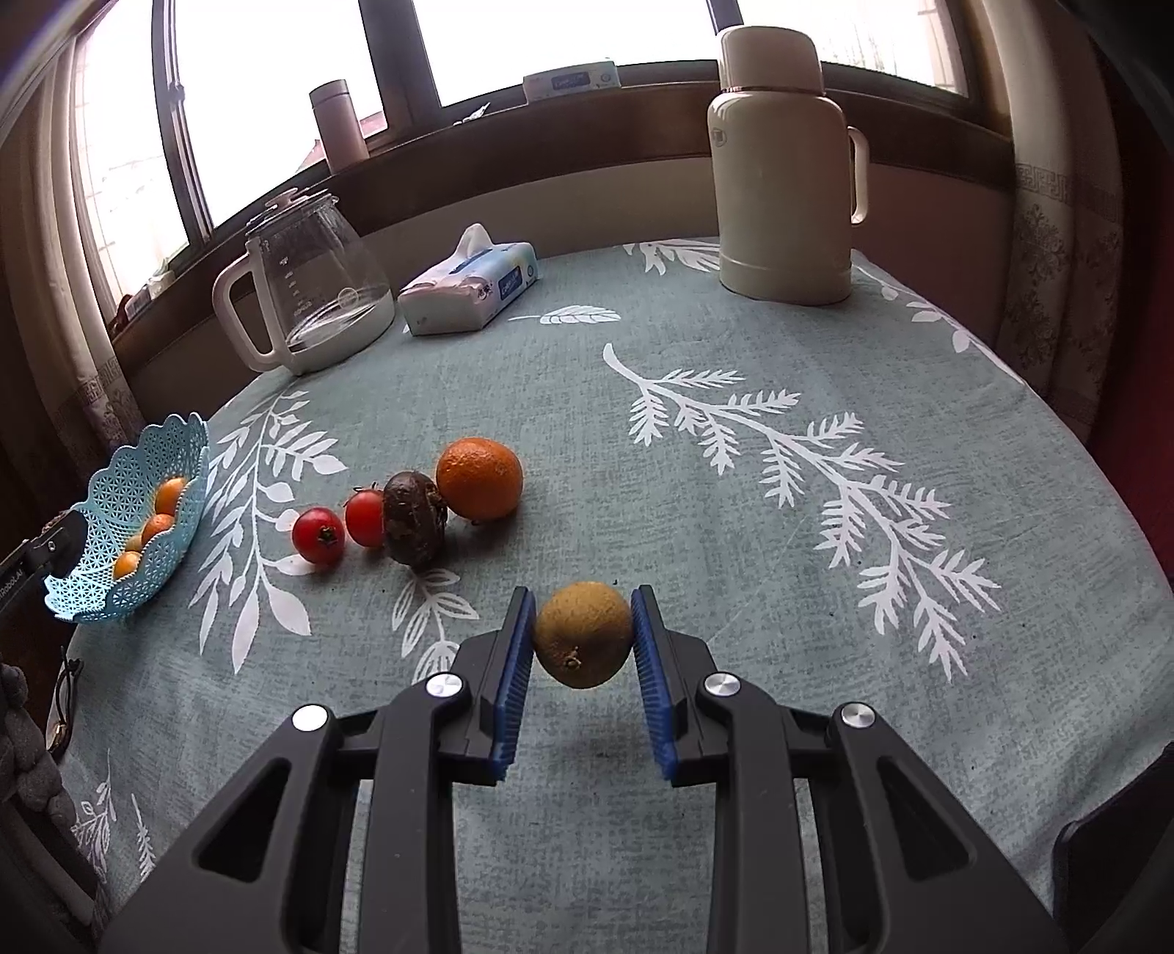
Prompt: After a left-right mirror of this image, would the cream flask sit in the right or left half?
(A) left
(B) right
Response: A

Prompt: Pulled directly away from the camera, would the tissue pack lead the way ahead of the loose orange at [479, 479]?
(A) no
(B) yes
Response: B

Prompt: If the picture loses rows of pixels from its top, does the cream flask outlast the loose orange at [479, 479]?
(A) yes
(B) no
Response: B

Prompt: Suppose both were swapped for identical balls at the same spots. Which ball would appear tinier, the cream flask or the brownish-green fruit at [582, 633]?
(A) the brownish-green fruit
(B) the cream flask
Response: B

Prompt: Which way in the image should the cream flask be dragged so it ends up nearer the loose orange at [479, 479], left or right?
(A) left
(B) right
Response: A

